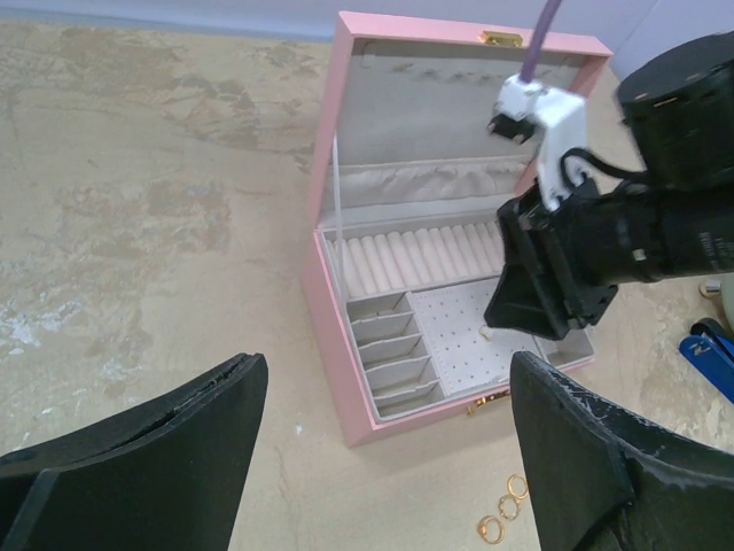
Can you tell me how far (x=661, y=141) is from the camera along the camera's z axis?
222 millimetres

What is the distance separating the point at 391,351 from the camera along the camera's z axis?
405 millimetres

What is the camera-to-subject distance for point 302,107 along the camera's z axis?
1.946ft

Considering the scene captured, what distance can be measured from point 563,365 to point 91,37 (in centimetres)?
59.1

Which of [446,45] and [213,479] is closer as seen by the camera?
[213,479]

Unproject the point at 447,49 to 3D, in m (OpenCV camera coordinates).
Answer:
(0.056, -0.156, 0.337)

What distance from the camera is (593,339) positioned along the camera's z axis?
1.812 ft

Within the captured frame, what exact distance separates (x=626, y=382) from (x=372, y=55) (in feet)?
1.480

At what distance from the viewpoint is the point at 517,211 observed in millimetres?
302

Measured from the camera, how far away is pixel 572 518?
9.0 cm

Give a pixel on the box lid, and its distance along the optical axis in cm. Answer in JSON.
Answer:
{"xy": [440, 109], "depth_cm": 38.6}

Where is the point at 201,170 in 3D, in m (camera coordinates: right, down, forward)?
(-0.165, -0.105, 0.512)

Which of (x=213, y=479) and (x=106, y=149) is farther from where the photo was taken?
(x=106, y=149)

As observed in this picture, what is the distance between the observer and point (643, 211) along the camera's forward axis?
26.1cm

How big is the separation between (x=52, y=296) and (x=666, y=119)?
448 millimetres

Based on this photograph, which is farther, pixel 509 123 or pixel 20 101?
pixel 20 101

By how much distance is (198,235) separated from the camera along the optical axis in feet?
1.566

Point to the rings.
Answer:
(502, 512)

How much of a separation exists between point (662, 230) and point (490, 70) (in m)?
0.183
